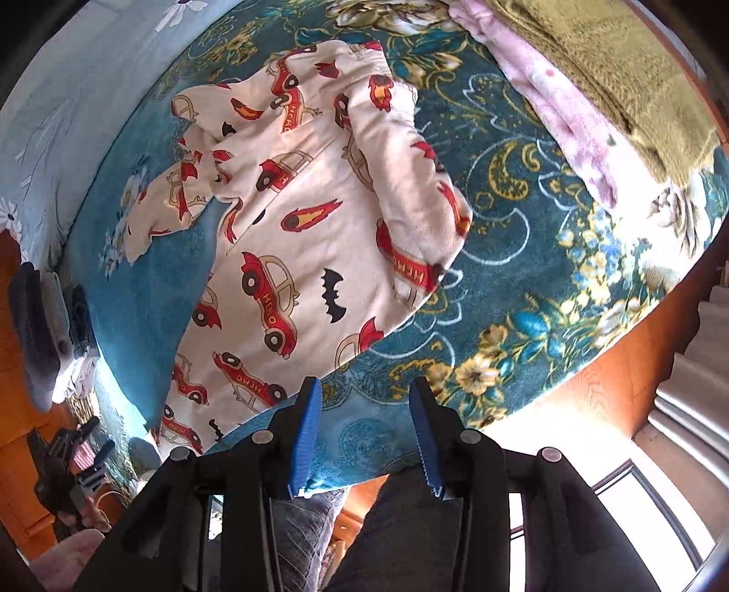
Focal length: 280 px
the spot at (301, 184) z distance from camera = 0.24 metres
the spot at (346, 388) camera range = 0.27 metres
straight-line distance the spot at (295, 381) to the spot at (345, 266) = 0.13 metres
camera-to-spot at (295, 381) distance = 0.28 metres
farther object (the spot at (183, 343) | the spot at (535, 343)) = the spot at (183, 343)
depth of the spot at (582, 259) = 0.21 metres
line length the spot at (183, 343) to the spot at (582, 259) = 0.46 metres
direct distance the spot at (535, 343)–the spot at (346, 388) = 0.19 metres
